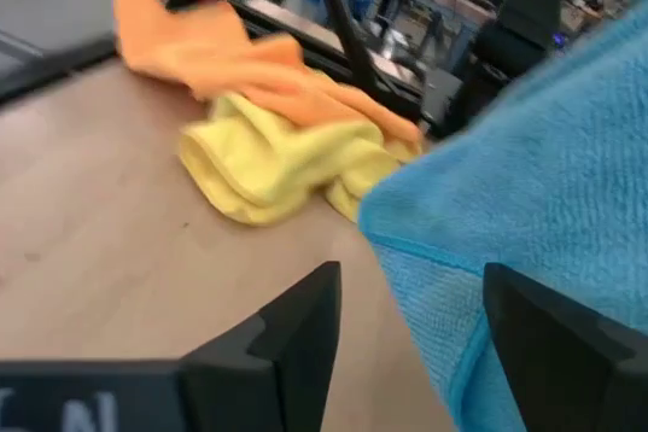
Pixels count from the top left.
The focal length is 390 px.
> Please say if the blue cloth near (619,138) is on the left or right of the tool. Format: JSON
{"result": "right"}
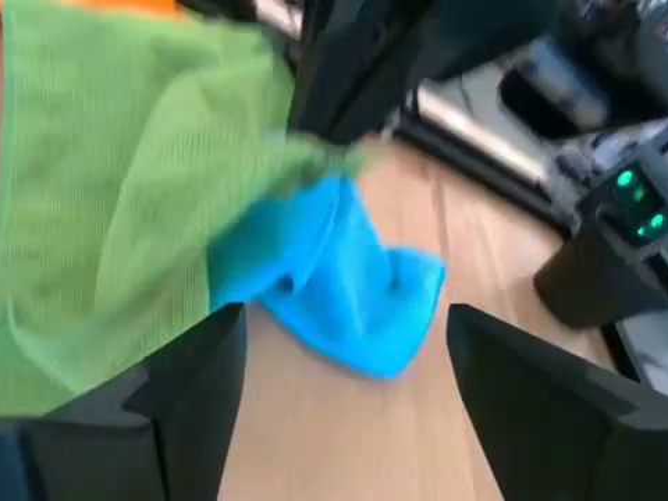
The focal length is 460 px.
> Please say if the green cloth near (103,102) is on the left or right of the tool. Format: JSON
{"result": "left"}
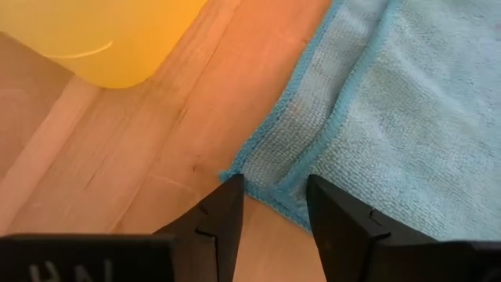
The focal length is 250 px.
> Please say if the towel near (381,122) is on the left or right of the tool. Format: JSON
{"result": "right"}
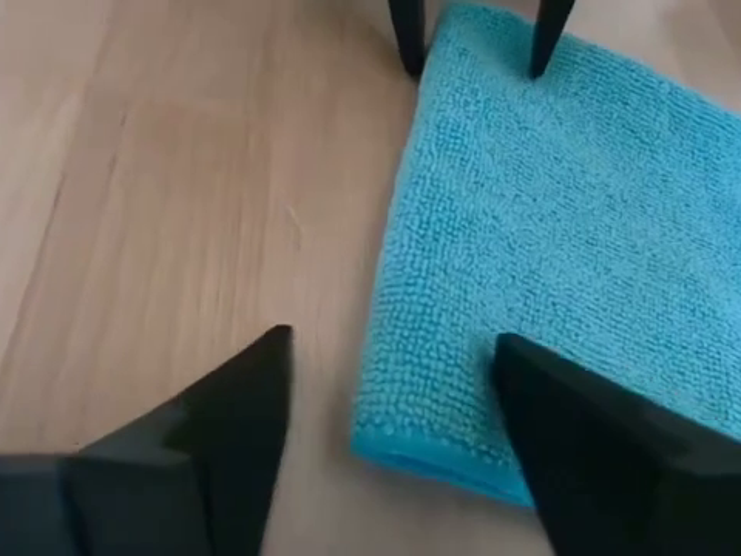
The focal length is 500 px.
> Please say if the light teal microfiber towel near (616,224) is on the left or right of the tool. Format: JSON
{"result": "right"}
